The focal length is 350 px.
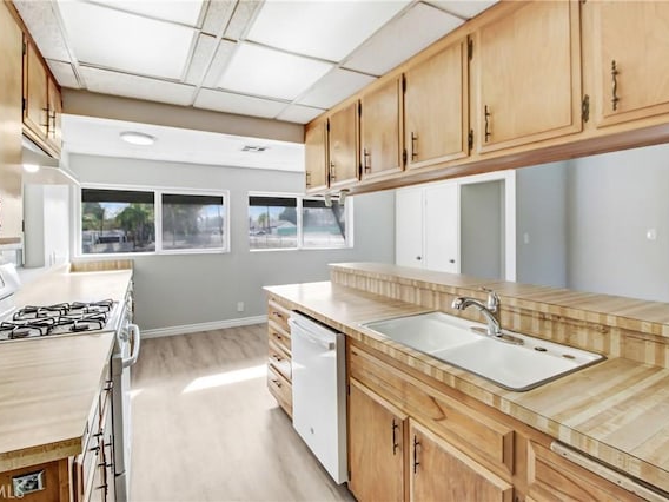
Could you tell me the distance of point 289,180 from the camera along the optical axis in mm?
5388

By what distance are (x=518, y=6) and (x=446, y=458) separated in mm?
1792

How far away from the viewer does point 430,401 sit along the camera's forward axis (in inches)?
48.7

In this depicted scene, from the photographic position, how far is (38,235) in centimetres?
311

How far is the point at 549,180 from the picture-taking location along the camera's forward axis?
498 cm

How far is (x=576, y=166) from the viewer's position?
5.24m

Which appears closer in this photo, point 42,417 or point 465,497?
point 42,417

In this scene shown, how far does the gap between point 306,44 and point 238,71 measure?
0.53 m

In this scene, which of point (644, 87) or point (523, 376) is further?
point (523, 376)

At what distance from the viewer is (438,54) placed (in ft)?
6.09

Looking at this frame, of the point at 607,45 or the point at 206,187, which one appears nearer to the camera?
the point at 607,45

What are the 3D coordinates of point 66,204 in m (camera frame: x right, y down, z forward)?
(-3.06, -0.53, 3.91)

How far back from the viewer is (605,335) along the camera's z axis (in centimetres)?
127

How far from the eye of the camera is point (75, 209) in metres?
4.11

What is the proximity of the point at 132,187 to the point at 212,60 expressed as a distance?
3.12 meters

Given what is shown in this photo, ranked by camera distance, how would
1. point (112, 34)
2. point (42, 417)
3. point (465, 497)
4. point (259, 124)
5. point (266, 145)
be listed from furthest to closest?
1. point (266, 145)
2. point (259, 124)
3. point (112, 34)
4. point (465, 497)
5. point (42, 417)

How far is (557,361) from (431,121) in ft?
4.26

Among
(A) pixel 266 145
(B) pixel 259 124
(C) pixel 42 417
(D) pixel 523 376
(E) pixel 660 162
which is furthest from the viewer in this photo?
(E) pixel 660 162

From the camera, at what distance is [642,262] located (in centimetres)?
453

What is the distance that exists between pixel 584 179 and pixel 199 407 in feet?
18.7

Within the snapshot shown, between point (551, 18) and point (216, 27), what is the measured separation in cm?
146

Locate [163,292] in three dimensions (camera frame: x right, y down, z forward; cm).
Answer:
(-226, 55, 455)

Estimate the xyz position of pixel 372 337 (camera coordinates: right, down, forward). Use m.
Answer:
(0.16, 0.37, 1.51)
